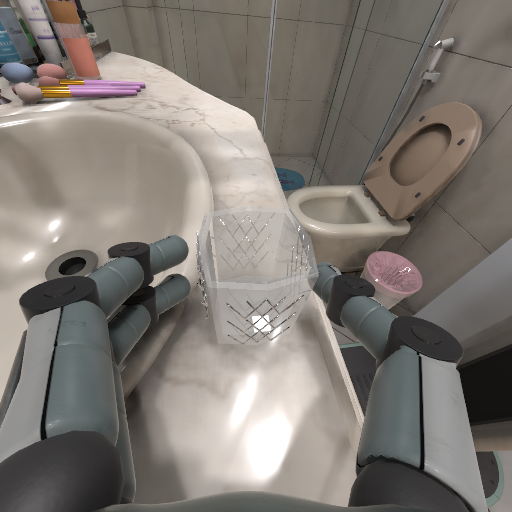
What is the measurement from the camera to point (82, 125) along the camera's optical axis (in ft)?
1.065

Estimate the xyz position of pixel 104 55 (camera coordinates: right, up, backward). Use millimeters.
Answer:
(-395, 523, -600)

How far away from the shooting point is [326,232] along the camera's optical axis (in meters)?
0.972

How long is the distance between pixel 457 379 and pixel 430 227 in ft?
4.070

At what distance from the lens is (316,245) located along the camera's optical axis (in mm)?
1148

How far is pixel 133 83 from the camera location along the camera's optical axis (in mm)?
429

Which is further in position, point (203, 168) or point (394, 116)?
point (394, 116)

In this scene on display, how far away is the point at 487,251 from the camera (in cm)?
82.8

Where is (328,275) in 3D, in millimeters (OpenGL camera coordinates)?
(36, -10, -115)

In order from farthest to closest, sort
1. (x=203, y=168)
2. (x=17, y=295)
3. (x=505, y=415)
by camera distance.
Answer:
1. (x=505, y=415)
2. (x=17, y=295)
3. (x=203, y=168)

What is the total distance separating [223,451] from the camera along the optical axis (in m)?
0.103

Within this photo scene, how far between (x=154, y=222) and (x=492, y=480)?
39.45 inches

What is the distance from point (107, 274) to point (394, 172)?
4.098 ft

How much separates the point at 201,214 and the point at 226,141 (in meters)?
0.171

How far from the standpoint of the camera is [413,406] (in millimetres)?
53

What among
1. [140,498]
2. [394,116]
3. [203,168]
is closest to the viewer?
[140,498]

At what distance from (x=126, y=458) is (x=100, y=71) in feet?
2.316

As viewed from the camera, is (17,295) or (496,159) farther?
(496,159)

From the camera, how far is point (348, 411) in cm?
11.7

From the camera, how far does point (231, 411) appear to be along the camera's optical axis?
11.3 centimetres

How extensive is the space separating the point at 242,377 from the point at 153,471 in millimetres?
51

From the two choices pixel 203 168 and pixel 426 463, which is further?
pixel 203 168

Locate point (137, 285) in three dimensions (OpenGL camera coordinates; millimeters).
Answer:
(-48, -12, -92)
